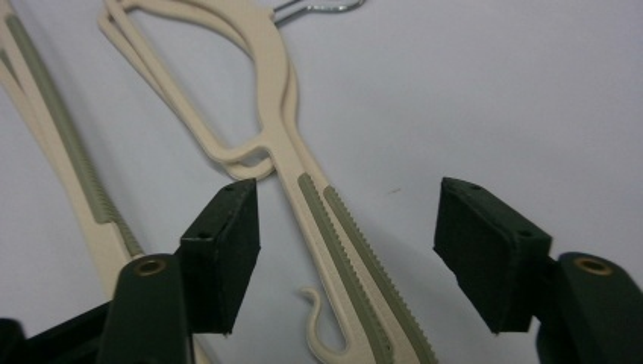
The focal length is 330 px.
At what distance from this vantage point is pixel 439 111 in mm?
165

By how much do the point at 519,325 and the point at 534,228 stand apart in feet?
0.072

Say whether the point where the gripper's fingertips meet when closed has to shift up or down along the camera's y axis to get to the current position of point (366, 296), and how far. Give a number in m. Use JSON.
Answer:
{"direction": "down", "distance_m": 0.035}

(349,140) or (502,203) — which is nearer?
(502,203)

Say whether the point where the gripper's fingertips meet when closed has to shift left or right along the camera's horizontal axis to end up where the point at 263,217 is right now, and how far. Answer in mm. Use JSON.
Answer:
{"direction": "left", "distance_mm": 33}

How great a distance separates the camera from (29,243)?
0.427 ft

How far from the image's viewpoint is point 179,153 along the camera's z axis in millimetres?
152

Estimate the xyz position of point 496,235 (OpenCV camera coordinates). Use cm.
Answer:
(3.9, 1.2, 7.3)

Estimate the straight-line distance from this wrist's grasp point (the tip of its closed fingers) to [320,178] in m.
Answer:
0.034

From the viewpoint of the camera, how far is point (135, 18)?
0.198m

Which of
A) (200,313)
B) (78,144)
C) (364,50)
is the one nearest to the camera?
(200,313)

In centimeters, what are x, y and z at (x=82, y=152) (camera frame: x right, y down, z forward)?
(-10.9, -1.3, 15.0)

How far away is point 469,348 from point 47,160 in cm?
19.2

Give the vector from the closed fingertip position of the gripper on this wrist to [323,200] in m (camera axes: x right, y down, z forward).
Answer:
(-0.008, 0.002, 0.027)

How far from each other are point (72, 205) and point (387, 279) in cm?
13.3

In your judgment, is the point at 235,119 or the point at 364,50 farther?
the point at 364,50

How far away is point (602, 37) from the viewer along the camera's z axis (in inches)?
7.66

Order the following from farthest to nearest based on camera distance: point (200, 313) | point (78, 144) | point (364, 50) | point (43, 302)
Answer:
point (364, 50), point (78, 144), point (43, 302), point (200, 313)

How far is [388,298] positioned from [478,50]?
0.151 metres

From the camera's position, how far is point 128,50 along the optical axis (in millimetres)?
183

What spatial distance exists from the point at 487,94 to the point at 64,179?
0.675ft

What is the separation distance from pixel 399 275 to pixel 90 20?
22.6cm

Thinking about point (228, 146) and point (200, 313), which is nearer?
point (200, 313)

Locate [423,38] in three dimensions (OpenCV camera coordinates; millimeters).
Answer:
(60, -84, 192)

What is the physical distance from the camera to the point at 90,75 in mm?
175

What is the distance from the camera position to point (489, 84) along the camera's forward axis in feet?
0.573

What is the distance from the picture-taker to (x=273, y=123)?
15.5 cm
